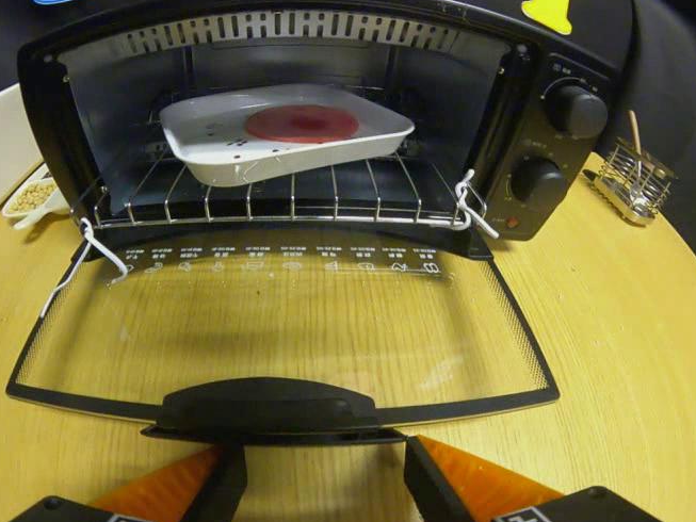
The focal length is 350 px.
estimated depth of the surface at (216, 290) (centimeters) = 20
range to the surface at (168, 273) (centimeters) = 20
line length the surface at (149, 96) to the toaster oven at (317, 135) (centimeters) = 17
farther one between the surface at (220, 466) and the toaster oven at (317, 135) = toaster oven at (317, 135)
